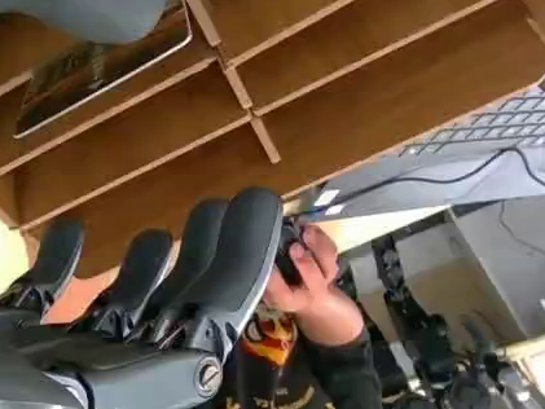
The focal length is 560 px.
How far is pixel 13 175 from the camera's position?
8.01 inches

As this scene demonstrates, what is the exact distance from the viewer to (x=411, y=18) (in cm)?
18.8

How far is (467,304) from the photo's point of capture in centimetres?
254.7

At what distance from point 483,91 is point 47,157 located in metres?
0.154

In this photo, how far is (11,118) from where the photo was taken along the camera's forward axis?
0.619 ft

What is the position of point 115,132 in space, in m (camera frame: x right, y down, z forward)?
(-0.057, -0.026, 0.200)

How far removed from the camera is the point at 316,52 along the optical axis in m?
0.192

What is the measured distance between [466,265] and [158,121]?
2.629 metres

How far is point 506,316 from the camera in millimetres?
2499

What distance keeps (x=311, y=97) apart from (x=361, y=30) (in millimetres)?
33

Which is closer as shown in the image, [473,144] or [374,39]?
[374,39]

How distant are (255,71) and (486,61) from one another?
0.076 metres

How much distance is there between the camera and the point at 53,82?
0.152 meters

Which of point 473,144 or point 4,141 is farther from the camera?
point 473,144

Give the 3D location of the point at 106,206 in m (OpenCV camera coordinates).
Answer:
(-0.068, 0.001, 0.221)

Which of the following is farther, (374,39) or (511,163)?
(511,163)

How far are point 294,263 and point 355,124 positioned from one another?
361 mm

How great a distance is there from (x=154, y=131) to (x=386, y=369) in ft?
6.283

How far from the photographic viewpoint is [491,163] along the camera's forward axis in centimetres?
56.2

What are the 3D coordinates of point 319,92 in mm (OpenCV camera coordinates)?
(16, -41, 216)

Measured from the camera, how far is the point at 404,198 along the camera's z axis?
22.62 inches
